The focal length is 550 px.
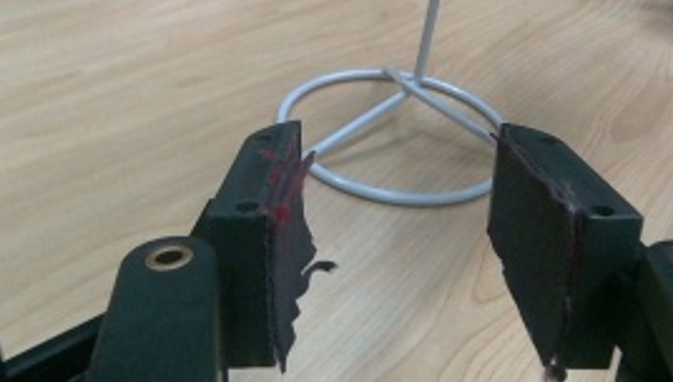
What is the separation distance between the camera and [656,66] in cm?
42.8

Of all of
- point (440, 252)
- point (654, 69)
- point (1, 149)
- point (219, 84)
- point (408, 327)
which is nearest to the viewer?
point (408, 327)

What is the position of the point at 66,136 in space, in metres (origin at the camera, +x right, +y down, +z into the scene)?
(-0.142, -0.029, 0.288)

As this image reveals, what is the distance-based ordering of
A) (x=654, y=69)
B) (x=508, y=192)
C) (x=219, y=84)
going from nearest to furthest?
(x=508, y=192)
(x=219, y=84)
(x=654, y=69)

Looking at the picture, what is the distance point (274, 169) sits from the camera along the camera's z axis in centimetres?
8.9

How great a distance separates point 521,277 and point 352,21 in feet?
1.284

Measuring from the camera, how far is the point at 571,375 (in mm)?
197

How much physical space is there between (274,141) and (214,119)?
8.86 inches

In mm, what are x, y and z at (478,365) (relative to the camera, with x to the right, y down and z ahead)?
(51, 62, 199)

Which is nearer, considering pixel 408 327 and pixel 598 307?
pixel 598 307

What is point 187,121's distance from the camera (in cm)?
30.9

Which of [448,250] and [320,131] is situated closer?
[448,250]

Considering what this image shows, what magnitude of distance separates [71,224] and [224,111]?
0.370 feet

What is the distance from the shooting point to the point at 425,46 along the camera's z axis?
0.288 meters

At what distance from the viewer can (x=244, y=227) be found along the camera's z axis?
7.6cm

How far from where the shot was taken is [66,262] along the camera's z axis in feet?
0.727

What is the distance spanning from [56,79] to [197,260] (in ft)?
1.032

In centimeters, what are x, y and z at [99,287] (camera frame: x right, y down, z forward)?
(-9.1, 3.7, 21.3)

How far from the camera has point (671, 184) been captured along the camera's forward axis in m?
0.298

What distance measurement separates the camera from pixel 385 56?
39.9cm

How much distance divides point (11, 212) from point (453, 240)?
0.196 m

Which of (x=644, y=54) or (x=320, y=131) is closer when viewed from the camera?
(x=320, y=131)

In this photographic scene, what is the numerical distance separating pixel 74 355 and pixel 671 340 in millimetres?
70
